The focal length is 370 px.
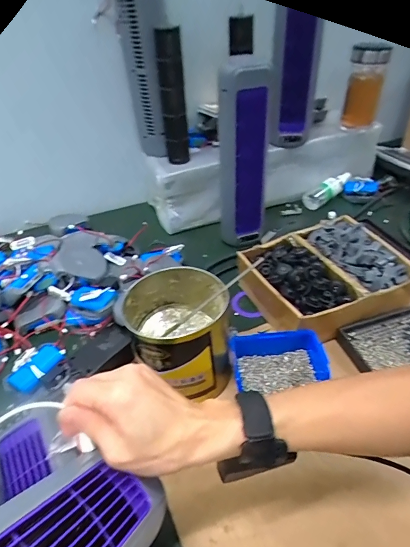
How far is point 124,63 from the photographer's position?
673 mm

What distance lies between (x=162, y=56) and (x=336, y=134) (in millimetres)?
475

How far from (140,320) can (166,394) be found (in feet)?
0.655

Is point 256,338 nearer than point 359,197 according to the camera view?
Yes

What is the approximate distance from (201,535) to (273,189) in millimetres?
691

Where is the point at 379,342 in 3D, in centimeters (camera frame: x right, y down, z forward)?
(23.3, 9.2, 49.9)

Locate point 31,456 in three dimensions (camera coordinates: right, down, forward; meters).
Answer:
(-0.172, 0.182, 0.371)

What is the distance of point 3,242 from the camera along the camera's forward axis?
0.716 metres

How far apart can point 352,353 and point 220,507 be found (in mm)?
249

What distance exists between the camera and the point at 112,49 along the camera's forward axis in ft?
2.184

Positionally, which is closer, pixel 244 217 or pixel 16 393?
pixel 16 393

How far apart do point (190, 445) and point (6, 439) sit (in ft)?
0.754

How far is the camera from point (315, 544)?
1.117 feet

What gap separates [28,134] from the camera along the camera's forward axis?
0.820 m

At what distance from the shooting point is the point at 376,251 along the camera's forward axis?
1.830ft

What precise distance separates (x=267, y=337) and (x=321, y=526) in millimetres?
204

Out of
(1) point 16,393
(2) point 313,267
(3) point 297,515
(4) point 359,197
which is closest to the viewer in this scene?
(3) point 297,515

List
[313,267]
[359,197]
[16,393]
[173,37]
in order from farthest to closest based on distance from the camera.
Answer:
[359,197], [173,37], [313,267], [16,393]

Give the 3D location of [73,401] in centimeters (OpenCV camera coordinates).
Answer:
(-10.1, 9.8, 28.5)

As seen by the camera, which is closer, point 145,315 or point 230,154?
point 145,315

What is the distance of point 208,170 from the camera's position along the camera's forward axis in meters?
0.653

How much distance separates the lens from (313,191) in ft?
2.671

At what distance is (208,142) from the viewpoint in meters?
0.766
